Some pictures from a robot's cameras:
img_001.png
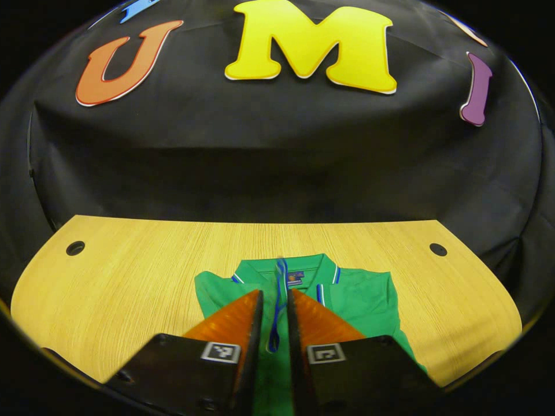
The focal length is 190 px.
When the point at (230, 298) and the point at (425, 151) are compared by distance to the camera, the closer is the point at (230, 298).
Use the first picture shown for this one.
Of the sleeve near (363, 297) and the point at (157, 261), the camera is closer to the sleeve near (363, 297).
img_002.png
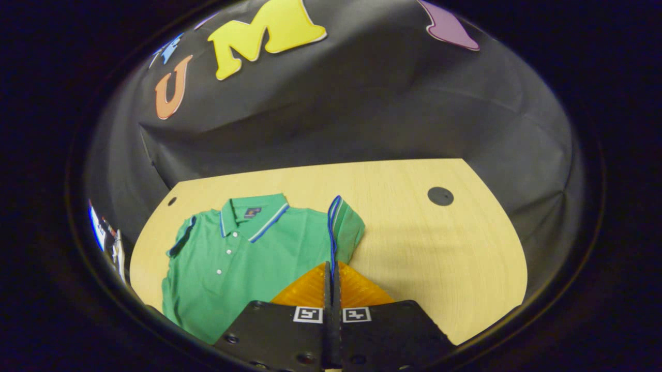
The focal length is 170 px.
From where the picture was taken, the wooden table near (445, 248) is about 18.3 centimetres away.
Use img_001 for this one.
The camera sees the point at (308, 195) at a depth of 37.1 centimetres.
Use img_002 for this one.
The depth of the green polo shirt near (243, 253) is 22.6 centimetres.
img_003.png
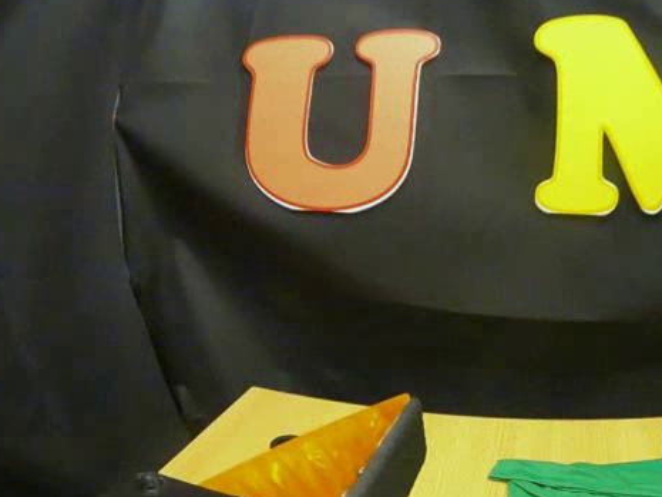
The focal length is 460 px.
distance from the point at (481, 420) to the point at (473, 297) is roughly 21.7 centimetres
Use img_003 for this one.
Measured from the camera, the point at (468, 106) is 47.0 centimetres away.
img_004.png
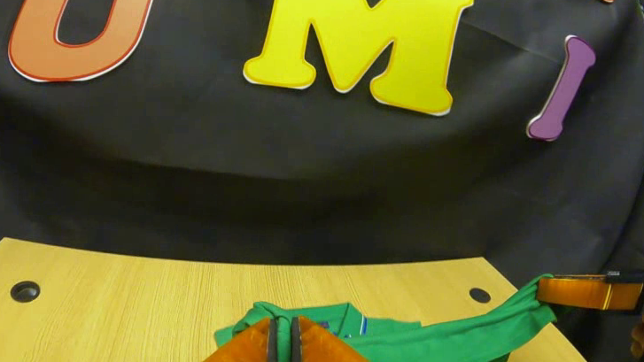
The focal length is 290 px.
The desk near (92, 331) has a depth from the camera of 23.2 centimetres.
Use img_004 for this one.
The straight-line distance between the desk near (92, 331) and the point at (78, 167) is 28.3 centimetres.
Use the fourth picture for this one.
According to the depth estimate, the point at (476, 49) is 39.0 centimetres from the camera.
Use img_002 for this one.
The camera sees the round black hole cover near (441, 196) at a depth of 25.9 centimetres.
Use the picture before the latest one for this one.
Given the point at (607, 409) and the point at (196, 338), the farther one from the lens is the point at (196, 338).
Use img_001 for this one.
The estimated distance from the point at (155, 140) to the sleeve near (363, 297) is 45.0 centimetres.
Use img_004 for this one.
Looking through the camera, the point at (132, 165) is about 35.0 centimetres away.
